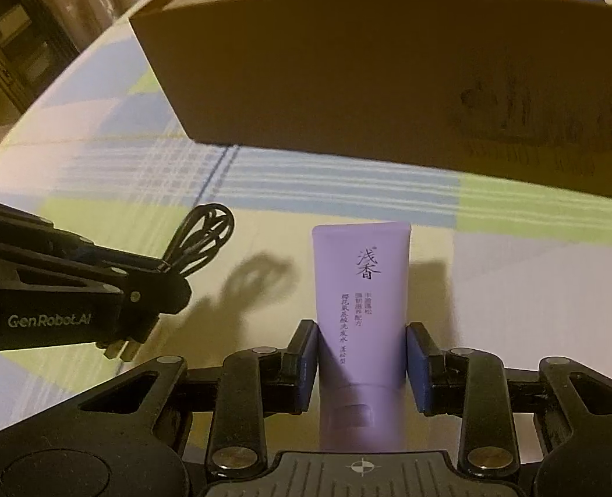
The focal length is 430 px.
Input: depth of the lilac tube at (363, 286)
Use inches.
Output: ~5.8 inches
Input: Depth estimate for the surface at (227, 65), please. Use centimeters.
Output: ~25.6 centimeters
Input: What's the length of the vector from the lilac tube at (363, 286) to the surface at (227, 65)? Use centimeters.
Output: ~18.2 centimeters
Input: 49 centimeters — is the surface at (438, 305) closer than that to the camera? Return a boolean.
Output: true
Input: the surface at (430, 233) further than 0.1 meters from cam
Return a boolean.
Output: true
